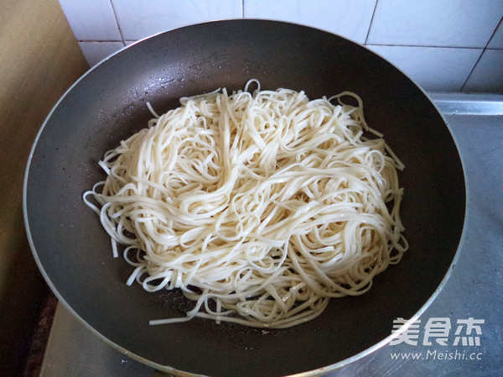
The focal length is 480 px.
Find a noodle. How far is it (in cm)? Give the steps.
Location: (255, 206)
Endpoints: (84, 198), (398, 208)
Size in pixels = √((398 − 84)² + (208 − 198)²) = 314 px
Physical size ≈ 21.5 cm
Distance = focal length × physical size / size in pixels = 480 × 21.5 / 314 = 32.9 cm
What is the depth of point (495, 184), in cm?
36.9
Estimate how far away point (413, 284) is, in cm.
28.9
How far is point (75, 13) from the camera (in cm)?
38.9
